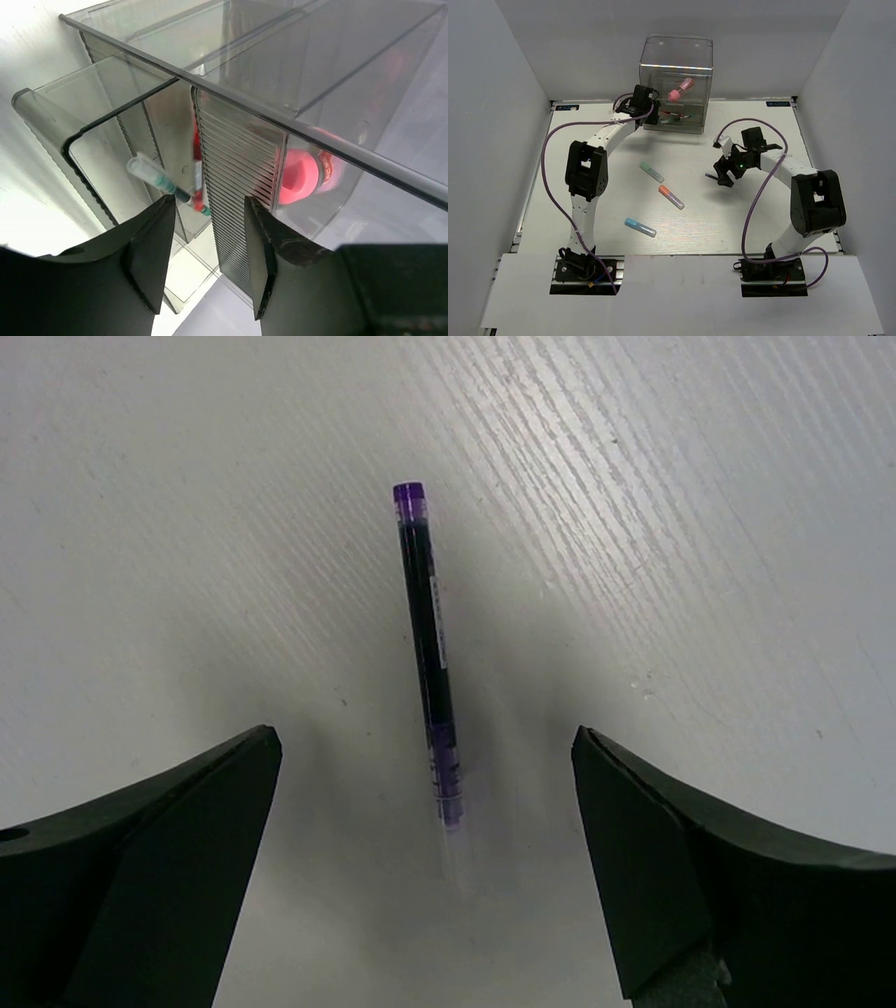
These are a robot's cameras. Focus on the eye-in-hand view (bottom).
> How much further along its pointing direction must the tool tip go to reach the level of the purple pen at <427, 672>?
~3 cm
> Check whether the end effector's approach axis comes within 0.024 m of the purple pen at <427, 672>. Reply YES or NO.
YES
